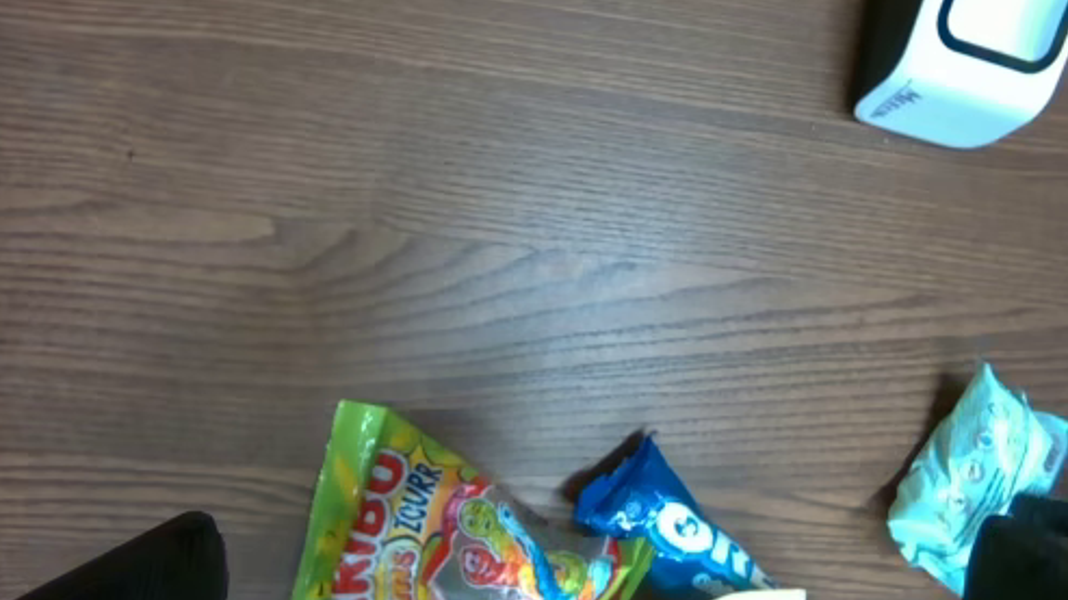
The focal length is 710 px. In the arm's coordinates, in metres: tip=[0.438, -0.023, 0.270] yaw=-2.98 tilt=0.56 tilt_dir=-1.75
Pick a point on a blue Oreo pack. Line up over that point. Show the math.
Blue Oreo pack: pixel (637, 501)
Spot straight below the gripper: (472, 402)
Offset right in the picture ≈ 0.080 m
Offset up in the picture ≈ -0.046 m
Picture right, in the arm's axes = (cos(yaw), sin(yaw)) = (cos(-2.98), sin(-2.98)) = (-0.987, -0.161)
Picture up, in the arm's axes = (-sin(yaw), cos(yaw)) = (0.161, -0.987)
Move = offset right · picture right + offset up · picture up = 0.080 · (-0.987, -0.161) + (-0.046) · (0.161, -0.987) = (-0.086, 0.033) m
Target = tip + move = (0.438, -0.023) + (-0.086, 0.033) = (0.352, 0.010) m
Length of the move = √((-0.086)² + 0.033²) = 0.092 m
Lined up before moving (within 0.02 m)? 0.092 ≥ 0.02, so no
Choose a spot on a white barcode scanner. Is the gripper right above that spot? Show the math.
White barcode scanner: pixel (980, 3)
Spot straight below the gripper: (472, 402)
Offset right in the picture ≈ 0.243 m
Offset up in the picture ≈ 0.205 m
Picture right, in the arm's axes = (cos(yaw), sin(yaw)) = (cos(-2.98), sin(-2.98)) = (-0.987, -0.161)
Picture up, in the arm's axes = (-sin(yaw), cos(yaw)) = (0.161, -0.987)
Move = offset right · picture right + offset up · picture up = 0.243 · (-0.987, -0.161) + 0.205 · (0.161, -0.987) = (-0.207, -0.241) m
Target = tip + move = (0.438, -0.023) + (-0.207, -0.241) = (0.231, -0.264) m
Length of the move = √((-0.207)² + (-0.241)²) = 0.318 m
Lined up (within 0.02 m)? 0.318 ≥ 0.02, so no
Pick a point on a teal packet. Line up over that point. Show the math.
Teal packet: pixel (995, 453)
Spot straight below the gripper: (472, 402)
Offset right in the picture ≈ 0.283 m
Offset up in the picture ≈ -0.027 m
Picture right, in the arm's axes = (cos(yaw), sin(yaw)) = (cos(-2.98), sin(-2.98)) = (-0.987, -0.161)
Picture up, in the arm's axes = (-sin(yaw), cos(yaw)) = (0.161, -0.987)
Move = offset right · picture right + offset up · picture up = 0.283 · (-0.987, -0.161) + (-0.027) · (0.161, -0.987) = (-0.284, -0.019) m
Target = tip + move = (0.438, -0.023) + (-0.284, -0.019) = (0.154, -0.042) m
Length of the move = √((-0.284)² + (-0.019)²) = 0.285 m
Lined up before moving (within 0.02 m)? 0.285 ≥ 0.02, so no
